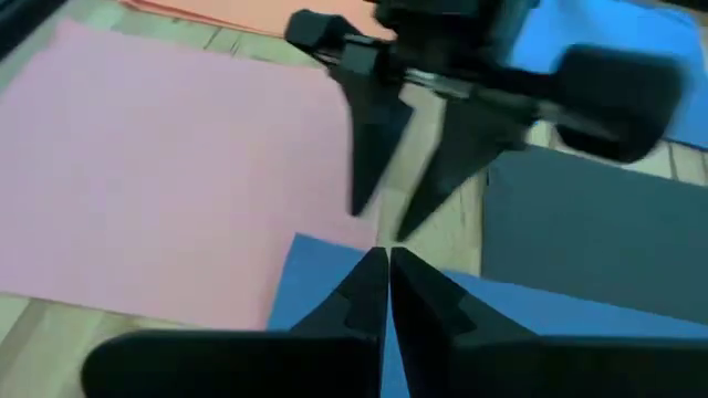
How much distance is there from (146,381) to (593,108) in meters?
0.144

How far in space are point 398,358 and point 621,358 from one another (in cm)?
20.0

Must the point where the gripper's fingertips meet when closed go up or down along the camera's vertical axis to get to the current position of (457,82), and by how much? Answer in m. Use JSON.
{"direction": "up", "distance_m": 0.074}

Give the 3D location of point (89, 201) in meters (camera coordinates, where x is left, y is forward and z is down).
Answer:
(0.184, 0.243, -0.001)

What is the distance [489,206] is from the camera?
0.278 metres

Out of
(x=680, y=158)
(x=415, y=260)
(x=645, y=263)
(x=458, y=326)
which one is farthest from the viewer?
(x=680, y=158)

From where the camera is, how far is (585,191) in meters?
0.295

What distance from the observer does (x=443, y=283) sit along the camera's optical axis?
78 mm

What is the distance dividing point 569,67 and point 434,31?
0.063m

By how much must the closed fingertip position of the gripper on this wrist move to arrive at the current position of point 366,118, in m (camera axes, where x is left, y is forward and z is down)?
(0.005, 0.075, -0.062)

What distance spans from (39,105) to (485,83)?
32.6 centimetres

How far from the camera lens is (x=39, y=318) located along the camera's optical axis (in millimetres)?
207

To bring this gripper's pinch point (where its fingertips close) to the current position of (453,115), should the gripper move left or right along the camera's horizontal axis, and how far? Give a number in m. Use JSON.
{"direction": "right", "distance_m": 0.032}

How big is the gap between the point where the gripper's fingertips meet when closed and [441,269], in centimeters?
15.2

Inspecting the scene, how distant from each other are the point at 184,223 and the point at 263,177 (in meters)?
0.064

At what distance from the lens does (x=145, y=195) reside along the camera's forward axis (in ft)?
0.822

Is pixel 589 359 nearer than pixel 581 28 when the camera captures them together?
Yes

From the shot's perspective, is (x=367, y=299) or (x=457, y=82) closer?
(x=367, y=299)

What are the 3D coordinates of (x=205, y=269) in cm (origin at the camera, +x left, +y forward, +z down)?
(9.8, 23.1, 4.3)

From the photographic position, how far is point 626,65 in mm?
117

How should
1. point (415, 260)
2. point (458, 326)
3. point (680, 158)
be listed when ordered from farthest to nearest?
point (680, 158)
point (415, 260)
point (458, 326)

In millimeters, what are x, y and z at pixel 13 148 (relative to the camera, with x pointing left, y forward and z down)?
(247, 255, -39)

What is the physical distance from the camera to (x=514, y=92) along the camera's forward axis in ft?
0.487

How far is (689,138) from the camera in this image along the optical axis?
1.109 ft

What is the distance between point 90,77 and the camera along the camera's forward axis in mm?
294

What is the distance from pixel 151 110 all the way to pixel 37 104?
0.084 metres

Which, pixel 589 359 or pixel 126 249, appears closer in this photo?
pixel 589 359
